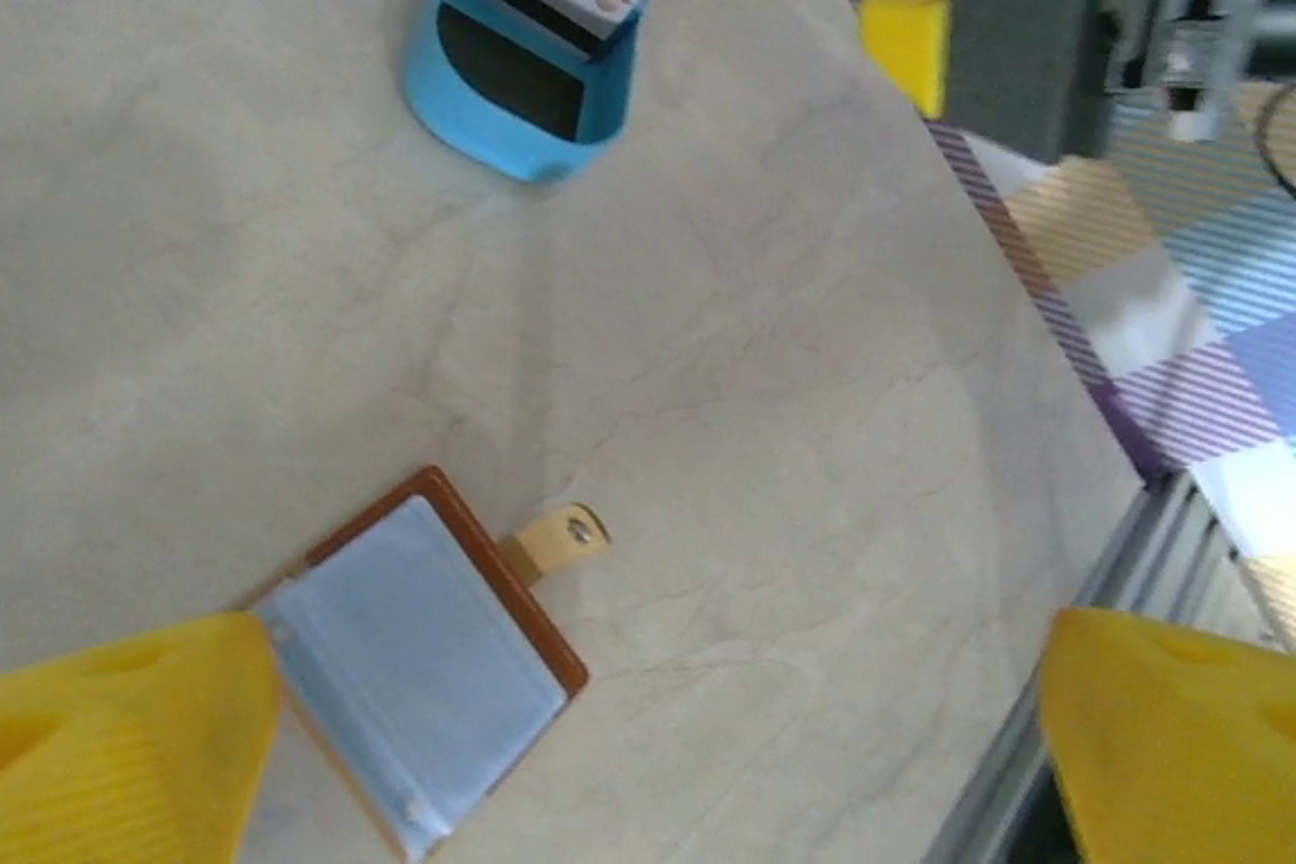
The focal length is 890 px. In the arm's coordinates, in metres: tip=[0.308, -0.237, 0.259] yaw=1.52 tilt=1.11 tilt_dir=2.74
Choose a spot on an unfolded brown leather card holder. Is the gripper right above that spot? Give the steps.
Unfolded brown leather card holder: pixel (426, 672)
Going straight down, the gripper lands at: (191, 784)
Offset right in the image ~ 0.065 m
Offset up in the image ~ 0.036 m
Image right, in the arm's axes = (cos(yaw), sin(yaw)) = (cos(1.52), sin(1.52)) = (0.051, 0.999)
Image up, in the arm's axes = (-sin(yaw), cos(yaw)) = (-0.999, 0.051)
Move = offset right * image right + offset up * image up = 0.065 * (0.051, 0.999) + 0.036 * (-0.999, 0.051) = (-0.033, 0.067) m
New position = tip + move = (0.308, -0.237) + (-0.033, 0.067) = (0.275, -0.170) m
Length of the move = sqrt((-0.033)**2 + 0.067**2) = 0.075 m
Lined up (within 0.02 m)? 0.075 >= 0.02, so no
